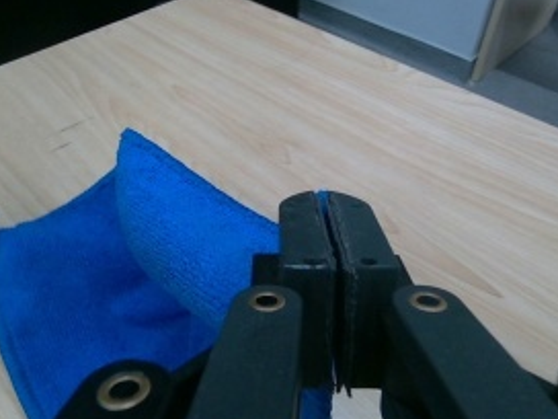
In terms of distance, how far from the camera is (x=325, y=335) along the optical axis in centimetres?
8.0

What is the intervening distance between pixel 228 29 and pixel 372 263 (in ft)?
1.559

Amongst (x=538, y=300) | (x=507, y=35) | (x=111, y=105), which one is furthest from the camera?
(x=507, y=35)

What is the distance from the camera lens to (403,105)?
15.52 inches

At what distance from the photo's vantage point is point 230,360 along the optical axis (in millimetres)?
56

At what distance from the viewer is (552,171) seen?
1.096 feet

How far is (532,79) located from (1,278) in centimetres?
168.7

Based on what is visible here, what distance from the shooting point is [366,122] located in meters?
0.379

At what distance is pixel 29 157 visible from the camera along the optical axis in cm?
35.5

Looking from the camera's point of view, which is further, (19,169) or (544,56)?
(544,56)

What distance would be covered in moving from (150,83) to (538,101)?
1.381 metres

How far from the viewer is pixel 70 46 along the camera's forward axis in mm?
478

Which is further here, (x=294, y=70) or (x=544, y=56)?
(x=544, y=56)

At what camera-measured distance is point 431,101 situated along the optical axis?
39.8 cm

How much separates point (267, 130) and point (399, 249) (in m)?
0.153

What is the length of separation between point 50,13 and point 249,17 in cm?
76.2

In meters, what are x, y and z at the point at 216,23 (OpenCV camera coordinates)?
(-0.072, -0.214, 0.509)

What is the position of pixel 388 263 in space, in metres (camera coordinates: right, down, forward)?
(0.019, 0.010, 0.078)

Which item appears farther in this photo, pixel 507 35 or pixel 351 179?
pixel 507 35

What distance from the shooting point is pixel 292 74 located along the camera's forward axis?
432 millimetres

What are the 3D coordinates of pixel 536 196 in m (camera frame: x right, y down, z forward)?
(0.185, -0.010, 0.317)

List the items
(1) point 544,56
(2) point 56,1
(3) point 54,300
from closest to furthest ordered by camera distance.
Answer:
(3) point 54,300 → (2) point 56,1 → (1) point 544,56

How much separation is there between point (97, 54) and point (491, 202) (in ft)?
1.326
